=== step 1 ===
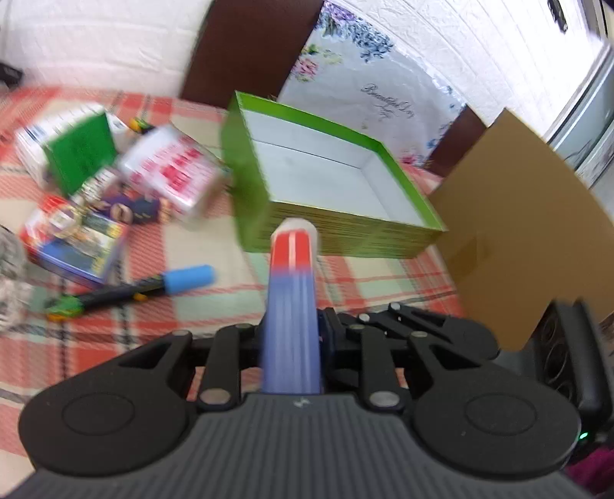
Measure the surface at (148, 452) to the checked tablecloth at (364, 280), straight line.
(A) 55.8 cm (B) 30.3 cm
B
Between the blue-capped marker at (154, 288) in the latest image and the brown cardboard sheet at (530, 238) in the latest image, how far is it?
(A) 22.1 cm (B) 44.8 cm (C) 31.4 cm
B
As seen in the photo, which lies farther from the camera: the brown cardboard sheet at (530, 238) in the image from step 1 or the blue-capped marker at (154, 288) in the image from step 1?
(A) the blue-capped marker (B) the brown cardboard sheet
B
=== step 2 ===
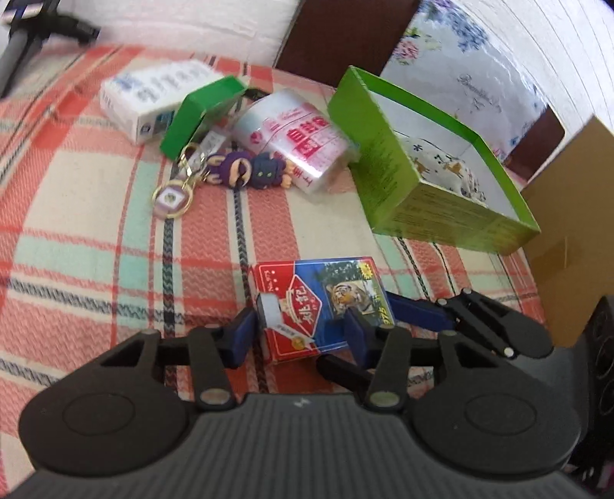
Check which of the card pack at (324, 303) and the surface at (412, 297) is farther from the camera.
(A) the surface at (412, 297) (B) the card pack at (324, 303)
A
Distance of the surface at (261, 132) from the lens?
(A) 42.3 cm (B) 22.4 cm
B
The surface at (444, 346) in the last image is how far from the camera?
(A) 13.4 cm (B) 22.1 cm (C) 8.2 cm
C
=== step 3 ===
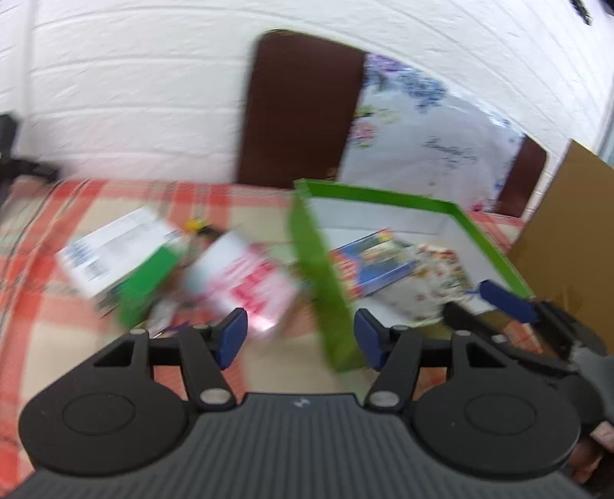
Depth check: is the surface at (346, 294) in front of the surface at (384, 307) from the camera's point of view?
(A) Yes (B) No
A
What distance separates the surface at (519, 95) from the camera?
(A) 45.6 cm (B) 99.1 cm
A
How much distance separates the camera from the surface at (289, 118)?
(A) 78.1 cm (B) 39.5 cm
B
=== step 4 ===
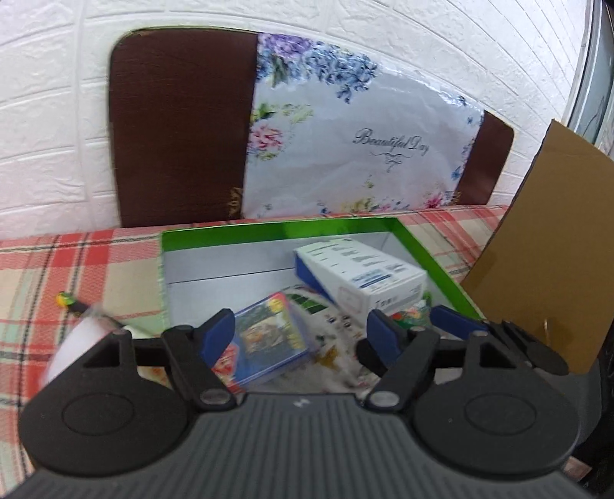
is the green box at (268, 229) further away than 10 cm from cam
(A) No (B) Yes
B
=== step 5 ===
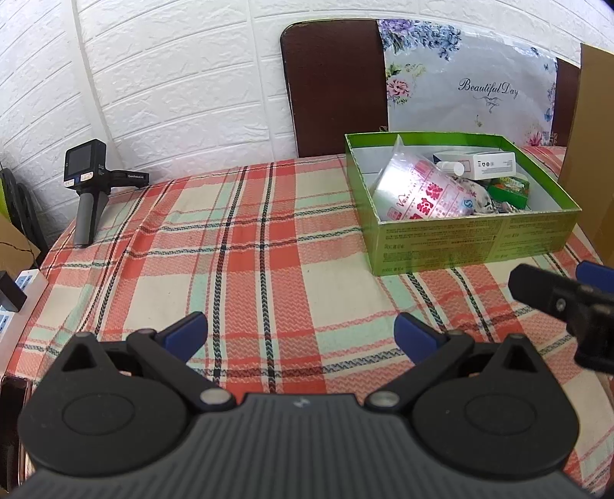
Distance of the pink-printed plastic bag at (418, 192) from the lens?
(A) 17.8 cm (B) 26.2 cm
B
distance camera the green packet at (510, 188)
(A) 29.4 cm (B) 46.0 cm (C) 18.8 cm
A
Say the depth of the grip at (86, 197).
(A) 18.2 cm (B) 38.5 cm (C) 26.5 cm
B
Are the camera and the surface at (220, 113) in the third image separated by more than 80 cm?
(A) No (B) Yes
A
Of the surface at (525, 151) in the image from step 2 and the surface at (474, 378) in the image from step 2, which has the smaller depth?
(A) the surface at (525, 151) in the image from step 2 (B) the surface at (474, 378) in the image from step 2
B
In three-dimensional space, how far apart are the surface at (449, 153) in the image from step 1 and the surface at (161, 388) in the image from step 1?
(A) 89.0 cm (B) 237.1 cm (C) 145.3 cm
A
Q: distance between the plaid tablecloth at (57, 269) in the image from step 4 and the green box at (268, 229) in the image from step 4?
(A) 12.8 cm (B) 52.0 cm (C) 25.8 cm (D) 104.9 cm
C
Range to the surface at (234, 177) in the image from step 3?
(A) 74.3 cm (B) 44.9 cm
B
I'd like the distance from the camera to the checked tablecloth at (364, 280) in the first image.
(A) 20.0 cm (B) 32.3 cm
B
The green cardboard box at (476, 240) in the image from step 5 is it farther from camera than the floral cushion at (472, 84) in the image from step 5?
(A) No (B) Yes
A
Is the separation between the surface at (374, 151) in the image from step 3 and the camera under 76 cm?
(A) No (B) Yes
B
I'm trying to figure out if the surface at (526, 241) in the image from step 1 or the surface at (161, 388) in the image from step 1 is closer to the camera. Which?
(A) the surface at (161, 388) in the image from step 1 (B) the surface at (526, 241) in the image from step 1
A
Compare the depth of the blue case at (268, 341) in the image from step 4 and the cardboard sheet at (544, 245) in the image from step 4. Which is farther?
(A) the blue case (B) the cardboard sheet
B
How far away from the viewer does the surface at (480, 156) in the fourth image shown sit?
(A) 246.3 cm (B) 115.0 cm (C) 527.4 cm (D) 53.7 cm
D
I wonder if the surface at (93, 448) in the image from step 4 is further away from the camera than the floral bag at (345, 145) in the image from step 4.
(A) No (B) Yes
A
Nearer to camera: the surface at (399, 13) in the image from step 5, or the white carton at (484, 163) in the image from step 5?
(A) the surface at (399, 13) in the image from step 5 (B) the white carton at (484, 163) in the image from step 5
B
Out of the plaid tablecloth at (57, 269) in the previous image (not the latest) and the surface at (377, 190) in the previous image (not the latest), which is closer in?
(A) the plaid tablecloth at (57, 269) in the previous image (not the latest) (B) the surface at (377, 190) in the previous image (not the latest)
A
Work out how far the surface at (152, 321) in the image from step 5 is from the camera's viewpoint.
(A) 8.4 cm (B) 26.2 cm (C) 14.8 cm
B
